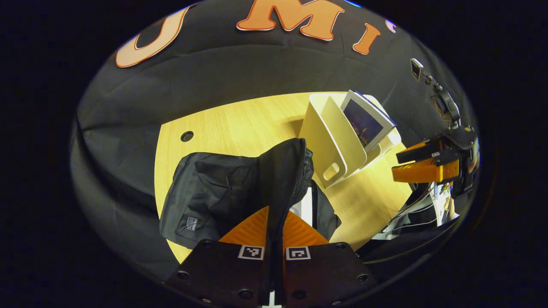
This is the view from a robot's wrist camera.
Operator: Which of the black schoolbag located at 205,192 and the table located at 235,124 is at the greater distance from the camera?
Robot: table
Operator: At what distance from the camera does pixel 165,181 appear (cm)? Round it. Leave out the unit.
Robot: 35
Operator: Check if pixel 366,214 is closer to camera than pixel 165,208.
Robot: No.
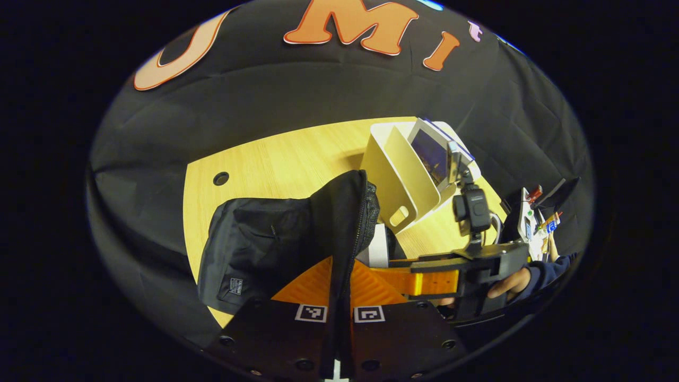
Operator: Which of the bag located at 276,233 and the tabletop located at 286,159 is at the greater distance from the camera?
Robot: tabletop
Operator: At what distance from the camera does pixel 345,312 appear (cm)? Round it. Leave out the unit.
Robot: 7
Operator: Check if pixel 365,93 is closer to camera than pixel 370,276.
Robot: No.
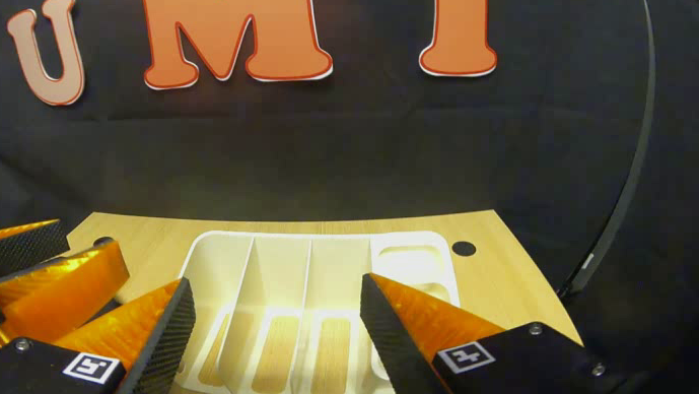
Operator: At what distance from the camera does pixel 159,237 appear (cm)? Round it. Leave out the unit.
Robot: 68
